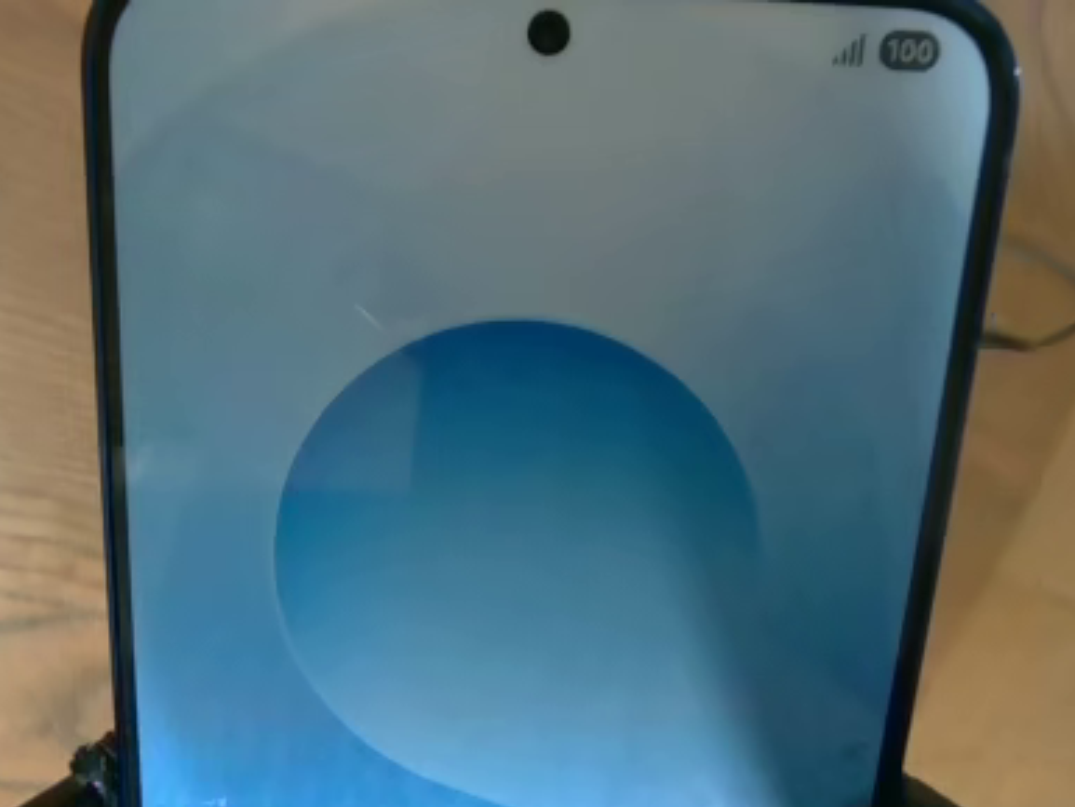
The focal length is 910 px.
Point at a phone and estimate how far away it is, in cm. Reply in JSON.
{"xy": [540, 255], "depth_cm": 7.2}
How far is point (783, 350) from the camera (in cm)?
7.5
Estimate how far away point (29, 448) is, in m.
0.296
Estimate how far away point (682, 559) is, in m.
0.079
